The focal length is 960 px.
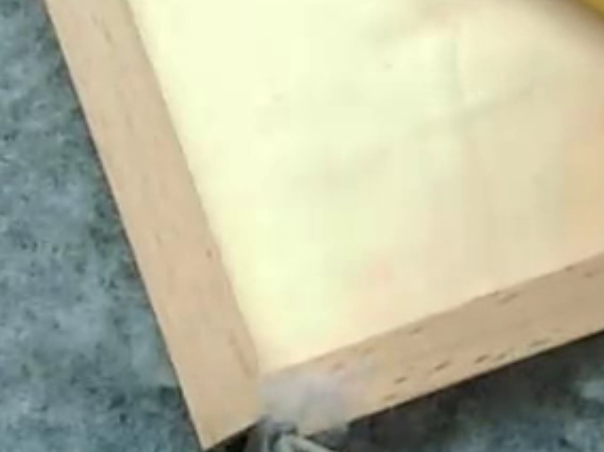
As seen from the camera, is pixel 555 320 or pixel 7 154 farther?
pixel 7 154

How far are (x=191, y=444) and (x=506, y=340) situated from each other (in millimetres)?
46

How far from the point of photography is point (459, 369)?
0.397 feet

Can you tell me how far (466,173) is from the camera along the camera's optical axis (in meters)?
0.131

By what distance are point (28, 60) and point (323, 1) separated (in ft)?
0.142

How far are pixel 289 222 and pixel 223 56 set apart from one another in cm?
2.5

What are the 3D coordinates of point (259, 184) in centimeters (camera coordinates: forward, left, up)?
(13.3, 0.6, 0.6)

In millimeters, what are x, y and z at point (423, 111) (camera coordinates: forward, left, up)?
(133, -17, 15)

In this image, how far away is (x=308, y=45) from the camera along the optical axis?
0.446ft

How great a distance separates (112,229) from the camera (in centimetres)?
13.7

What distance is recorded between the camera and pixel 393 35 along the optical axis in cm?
13.5

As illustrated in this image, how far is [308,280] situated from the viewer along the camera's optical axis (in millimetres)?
131

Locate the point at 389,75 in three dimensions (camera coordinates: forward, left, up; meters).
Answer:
(0.134, -0.012, 0.020)

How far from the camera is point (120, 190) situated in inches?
5.18

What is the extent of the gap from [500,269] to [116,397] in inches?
2.20

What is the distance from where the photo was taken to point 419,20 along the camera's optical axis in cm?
13.5

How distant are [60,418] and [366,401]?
0.044 metres

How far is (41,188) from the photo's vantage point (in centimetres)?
13.9

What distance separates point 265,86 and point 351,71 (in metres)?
0.012
